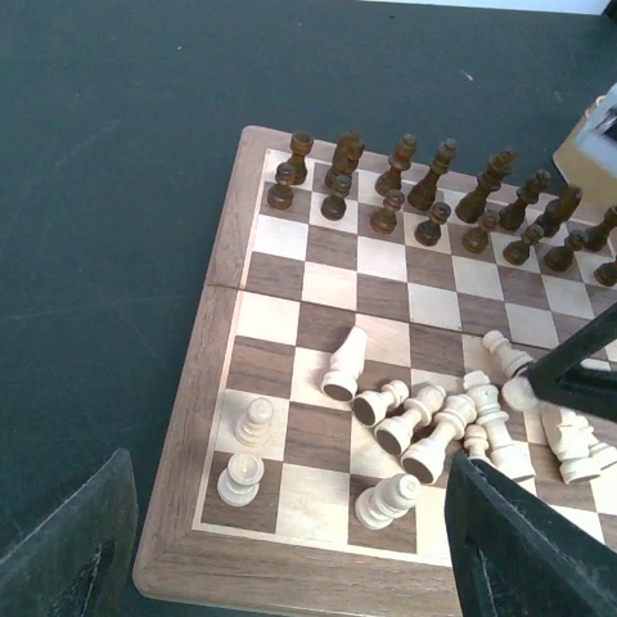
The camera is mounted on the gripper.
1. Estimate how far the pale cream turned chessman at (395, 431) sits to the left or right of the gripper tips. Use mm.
Measured sideways from the fingers, the position of the pale cream turned chessman at (395, 431) is 45 mm to the right.
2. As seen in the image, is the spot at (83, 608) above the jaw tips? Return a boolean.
False.
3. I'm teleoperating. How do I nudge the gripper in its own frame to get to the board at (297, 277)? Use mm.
In the end effector's own frame, reaching the board at (297, 277) takes a move of 1 mm to the right, 32 mm down and 189 mm forward.
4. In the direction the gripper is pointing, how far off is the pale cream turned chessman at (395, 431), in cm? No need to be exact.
The gripper's remaining advance to be level with the pale cream turned chessman at (395, 431) is 11 cm.
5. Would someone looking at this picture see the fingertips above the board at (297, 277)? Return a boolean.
False.
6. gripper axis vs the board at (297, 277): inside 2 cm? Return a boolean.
False
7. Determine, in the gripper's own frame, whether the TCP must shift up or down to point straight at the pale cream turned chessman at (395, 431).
In gripper coordinates, the vertical direction toward the pale cream turned chessman at (395, 431) is down.
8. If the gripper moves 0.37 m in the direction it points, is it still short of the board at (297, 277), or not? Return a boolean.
False
